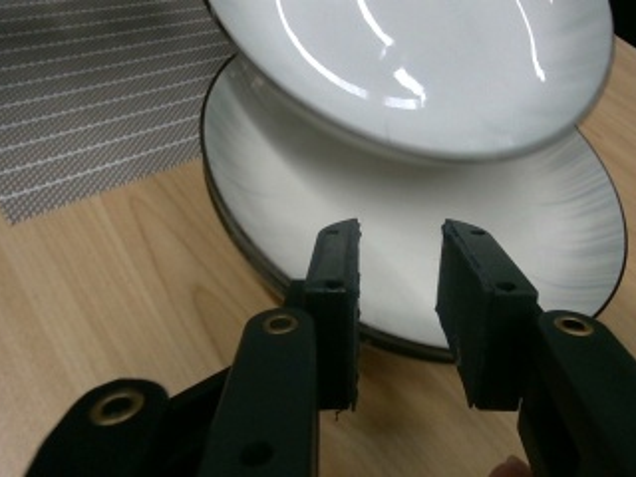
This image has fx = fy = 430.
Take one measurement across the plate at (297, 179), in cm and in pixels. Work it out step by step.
Actual span ≈ 15.6 cm
Edge pixels: (209, 175), (622, 267)
Apparent span = √((622 - 209)² + (267 - 175)²) = 423 px
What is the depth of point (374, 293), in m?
0.17
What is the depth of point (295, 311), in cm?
7.2
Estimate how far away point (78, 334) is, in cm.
14.0
